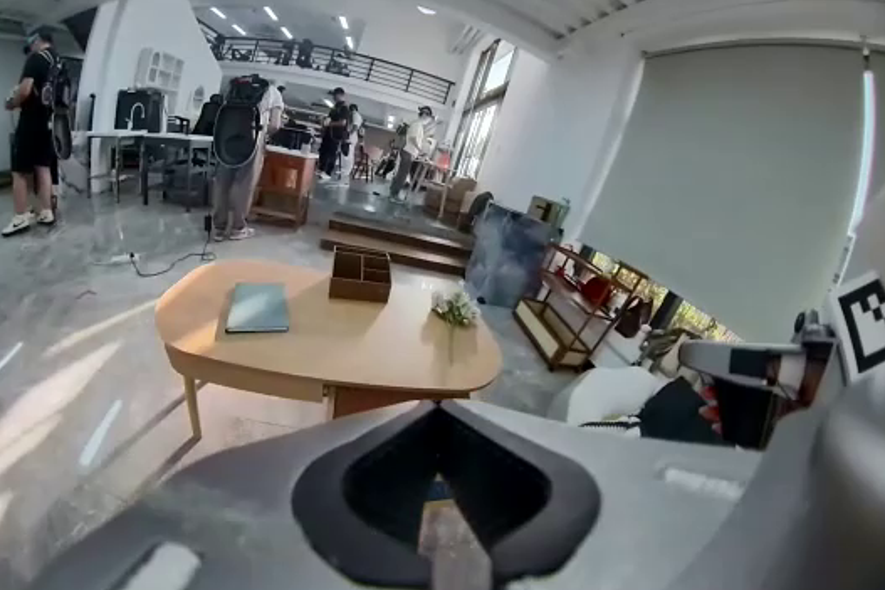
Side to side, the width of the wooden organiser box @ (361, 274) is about 0.196 m.
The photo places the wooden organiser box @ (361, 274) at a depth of 0.785 m.
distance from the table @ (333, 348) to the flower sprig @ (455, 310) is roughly 0.399 m
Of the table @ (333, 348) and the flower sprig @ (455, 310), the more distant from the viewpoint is the flower sprig.
